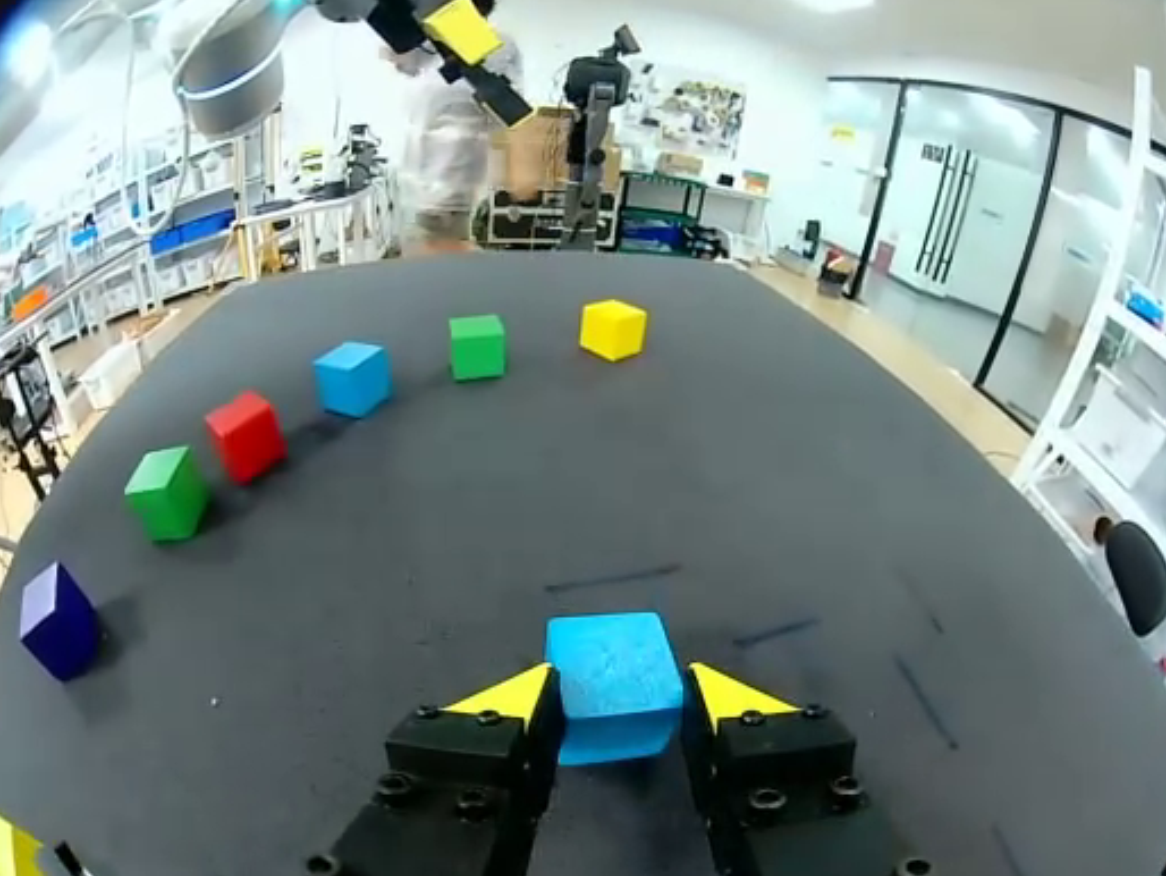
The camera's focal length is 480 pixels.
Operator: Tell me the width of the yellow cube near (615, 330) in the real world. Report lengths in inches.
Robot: 1.7 inches
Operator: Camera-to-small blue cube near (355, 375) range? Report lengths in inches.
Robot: 8.3 inches
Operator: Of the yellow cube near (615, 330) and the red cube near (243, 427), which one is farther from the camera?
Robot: the yellow cube
